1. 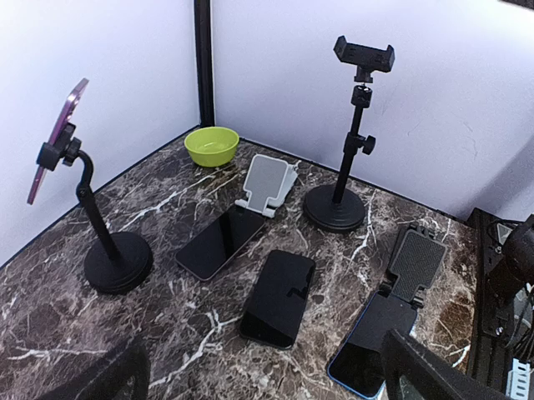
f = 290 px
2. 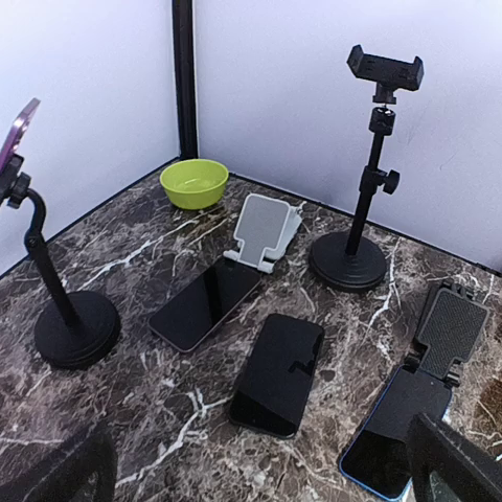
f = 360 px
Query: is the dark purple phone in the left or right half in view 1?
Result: left
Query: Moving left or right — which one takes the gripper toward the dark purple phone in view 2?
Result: left
